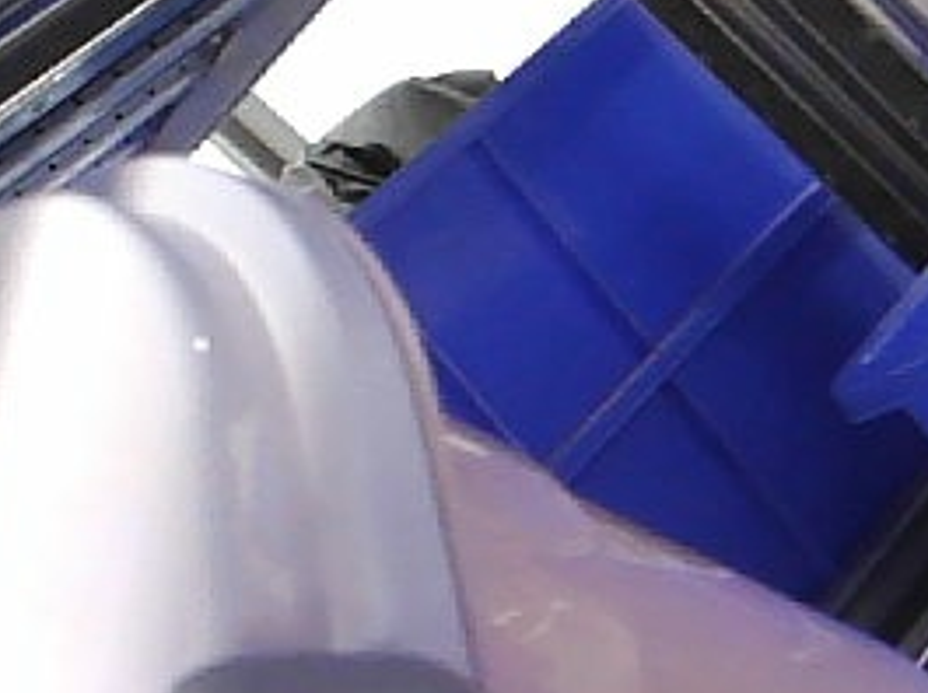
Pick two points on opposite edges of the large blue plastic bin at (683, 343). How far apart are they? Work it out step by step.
True span ≈ 30.8 cm
Edge pixels: (462, 122), (871, 531)
Apparent span = √((871 - 462)² + (531 - 122)²) = 578 px
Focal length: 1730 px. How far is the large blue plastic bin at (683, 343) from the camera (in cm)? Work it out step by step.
Distance = focal length × true span / apparent span = 1730 × 30.8 / 578 = 92.2 cm
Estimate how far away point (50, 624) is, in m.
0.126
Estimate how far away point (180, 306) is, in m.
0.135
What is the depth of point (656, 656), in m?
0.177
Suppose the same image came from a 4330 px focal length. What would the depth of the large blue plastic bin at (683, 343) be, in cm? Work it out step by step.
Distance = focal length × true span / apparent span = 4330 × 30.8 / 578 = 230.7 cm
